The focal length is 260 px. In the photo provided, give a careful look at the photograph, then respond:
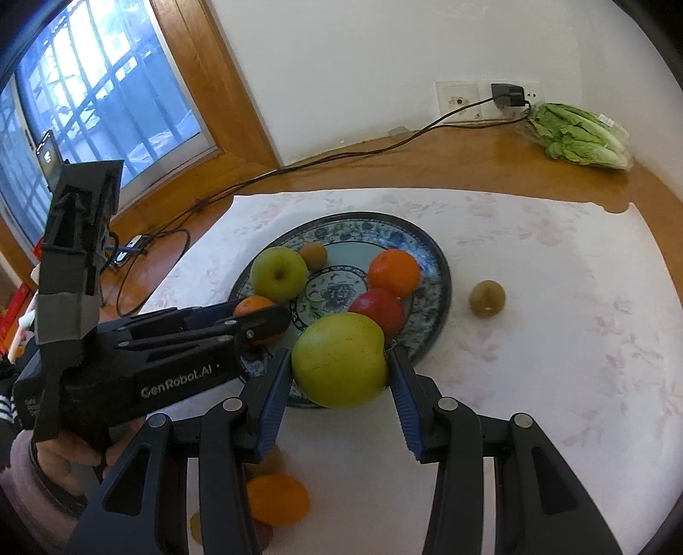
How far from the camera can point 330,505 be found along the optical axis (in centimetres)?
10.8

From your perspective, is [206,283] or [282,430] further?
[206,283]

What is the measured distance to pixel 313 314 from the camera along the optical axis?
0.19 metres

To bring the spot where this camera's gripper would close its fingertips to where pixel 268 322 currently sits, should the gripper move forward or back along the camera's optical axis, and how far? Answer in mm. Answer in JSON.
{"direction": "forward", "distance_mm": 27}

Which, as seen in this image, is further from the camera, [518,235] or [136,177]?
[136,177]

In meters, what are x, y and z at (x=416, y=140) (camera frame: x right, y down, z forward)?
(0.129, -0.252, 0.391)

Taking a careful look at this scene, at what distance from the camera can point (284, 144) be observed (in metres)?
0.44

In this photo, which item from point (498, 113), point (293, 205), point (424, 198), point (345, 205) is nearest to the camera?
point (424, 198)

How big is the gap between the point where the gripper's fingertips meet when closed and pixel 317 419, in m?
0.05

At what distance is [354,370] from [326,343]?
0.02 metres

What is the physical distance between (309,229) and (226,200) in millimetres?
290

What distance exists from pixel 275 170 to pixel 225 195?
11.1 cm

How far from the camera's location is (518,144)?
30.8cm

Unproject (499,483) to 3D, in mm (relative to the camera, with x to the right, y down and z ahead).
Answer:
(48, 60, 53)

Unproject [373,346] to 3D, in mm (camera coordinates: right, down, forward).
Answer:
(13, 25, 106)

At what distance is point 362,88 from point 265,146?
20.8 centimetres

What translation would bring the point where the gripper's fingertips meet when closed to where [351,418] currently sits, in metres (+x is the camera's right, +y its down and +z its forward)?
(0.005, 0.040, 0.011)

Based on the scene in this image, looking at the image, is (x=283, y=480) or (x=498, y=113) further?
(x=498, y=113)

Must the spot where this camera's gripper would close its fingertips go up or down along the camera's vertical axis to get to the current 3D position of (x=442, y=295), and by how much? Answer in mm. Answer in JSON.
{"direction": "up", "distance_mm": 31}

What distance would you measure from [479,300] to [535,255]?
0.08m

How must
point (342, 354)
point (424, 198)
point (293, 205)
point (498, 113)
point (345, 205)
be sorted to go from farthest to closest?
point (498, 113), point (293, 205), point (345, 205), point (424, 198), point (342, 354)

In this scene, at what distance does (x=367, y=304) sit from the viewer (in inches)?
5.83

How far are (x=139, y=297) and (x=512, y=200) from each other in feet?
1.70

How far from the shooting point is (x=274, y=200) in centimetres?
36.2

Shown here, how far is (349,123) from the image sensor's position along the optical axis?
0.42 meters

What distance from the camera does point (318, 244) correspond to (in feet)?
0.71

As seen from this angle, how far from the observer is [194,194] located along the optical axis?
47.2 cm
